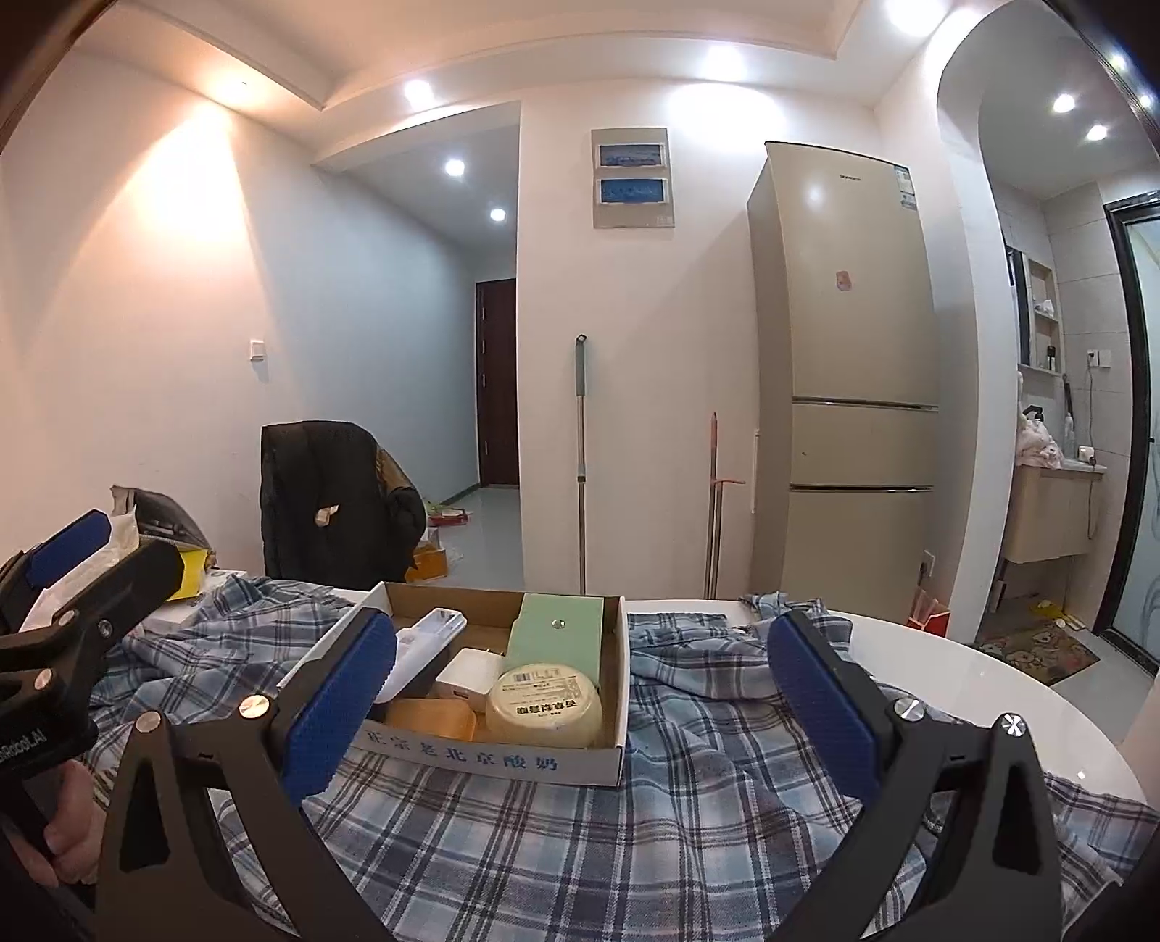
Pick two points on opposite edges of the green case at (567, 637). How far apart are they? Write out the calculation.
Physical size ≈ 7.0 cm
Opposite edges: (511, 628), (600, 643)
Apparent size = √((600 − 511)² + (643 − 628)²) = 90 px
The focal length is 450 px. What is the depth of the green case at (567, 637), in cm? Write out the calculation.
Depth = focal length × physical size ÷ apparent size = 450 × 7.0 ÷ 90 = 35.0 cm
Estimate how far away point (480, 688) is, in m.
0.290
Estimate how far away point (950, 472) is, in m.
1.220
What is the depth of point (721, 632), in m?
0.371
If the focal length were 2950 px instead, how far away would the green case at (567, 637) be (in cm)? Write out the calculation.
Depth = focal length × physical size ÷ apparent size = 2950 × 7.0 ÷ 90 = 229.4 cm
